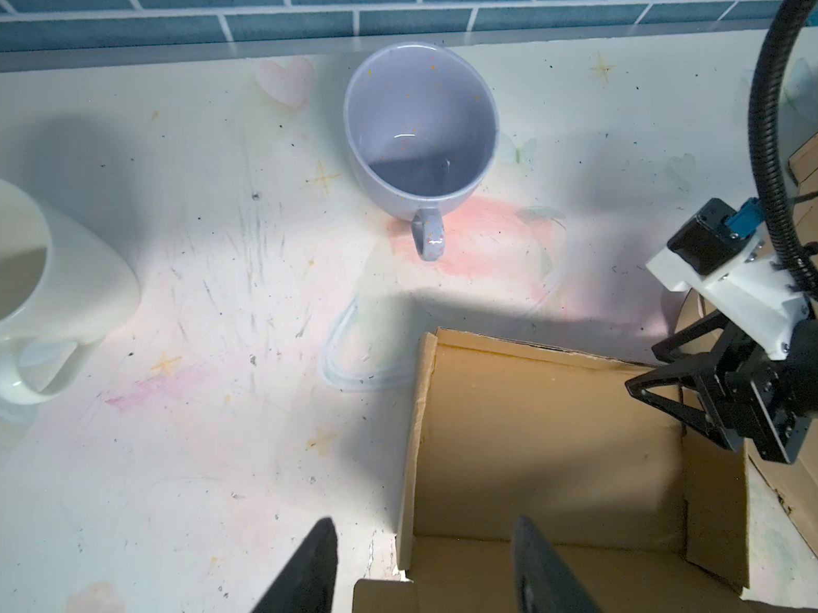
[request] How far in front of the tool tip does the speckled lavender cup located at <421, 125> sit along the gripper's axis, ignoring sideways offset? Round it. Tell me briefly.
[reply] 30 cm more.
[request] how far in front of the tool tip is the box located at <533, 436>, along the approach
Round it. Tell me briefly.
[reply] The box located at <533, 436> is 18 cm ahead.
[request] lateral delta fingertips to the box located at <533, 436>
Round it. Tell me briefly.
[reply] My estimate is 11 cm to the right.
[request] Camera frame question: should the TCP go up or down to point at the speckled lavender cup located at <421, 125>? Tell me briefly.
[reply] Up, in the image.
